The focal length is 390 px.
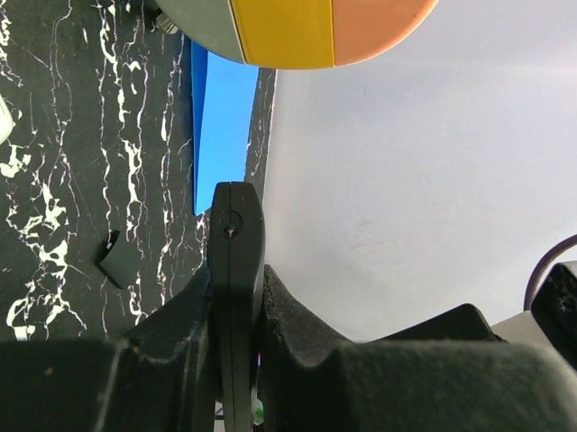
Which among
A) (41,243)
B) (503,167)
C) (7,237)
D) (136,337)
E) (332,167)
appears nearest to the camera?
(136,337)

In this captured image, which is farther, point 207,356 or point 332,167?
point 332,167

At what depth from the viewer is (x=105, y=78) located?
313 mm

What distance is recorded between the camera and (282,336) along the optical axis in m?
0.077

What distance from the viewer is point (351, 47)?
1.040 feet

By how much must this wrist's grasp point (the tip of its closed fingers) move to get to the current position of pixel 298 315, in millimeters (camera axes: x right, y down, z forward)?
(22, 4, -57)

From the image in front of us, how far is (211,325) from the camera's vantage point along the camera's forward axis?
0.091 meters

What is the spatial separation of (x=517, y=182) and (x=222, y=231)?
2.364 ft

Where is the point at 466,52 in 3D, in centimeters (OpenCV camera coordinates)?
(29.4, -27.2, 68.3)

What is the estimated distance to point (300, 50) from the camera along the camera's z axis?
329mm

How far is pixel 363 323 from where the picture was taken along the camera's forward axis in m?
0.827

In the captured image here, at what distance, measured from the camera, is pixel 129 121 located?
350mm

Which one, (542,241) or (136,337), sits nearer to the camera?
(136,337)

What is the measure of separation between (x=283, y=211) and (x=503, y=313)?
44.7 cm

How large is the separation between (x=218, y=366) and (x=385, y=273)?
0.723 metres

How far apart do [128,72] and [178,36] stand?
0.298 ft

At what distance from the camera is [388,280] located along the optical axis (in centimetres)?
79.3

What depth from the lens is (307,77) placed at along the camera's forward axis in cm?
76.7

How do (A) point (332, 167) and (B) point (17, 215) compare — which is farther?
(A) point (332, 167)

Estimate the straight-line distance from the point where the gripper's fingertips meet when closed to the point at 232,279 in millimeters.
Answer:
62

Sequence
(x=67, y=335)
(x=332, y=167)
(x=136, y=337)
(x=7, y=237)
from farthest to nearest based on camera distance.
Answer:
(x=332, y=167)
(x=67, y=335)
(x=7, y=237)
(x=136, y=337)

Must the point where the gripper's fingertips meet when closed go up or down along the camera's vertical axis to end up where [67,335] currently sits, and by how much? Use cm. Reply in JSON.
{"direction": "down", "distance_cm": 8.6}

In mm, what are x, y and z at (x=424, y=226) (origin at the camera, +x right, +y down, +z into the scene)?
(248, 19, 752)

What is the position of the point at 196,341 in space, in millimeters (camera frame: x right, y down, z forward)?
(-17, 24, 72)

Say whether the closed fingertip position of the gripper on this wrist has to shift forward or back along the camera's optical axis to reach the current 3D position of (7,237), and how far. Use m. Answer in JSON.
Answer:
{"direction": "forward", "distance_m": 0.101}

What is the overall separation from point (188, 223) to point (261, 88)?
28.6 centimetres

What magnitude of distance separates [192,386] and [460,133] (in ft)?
2.415
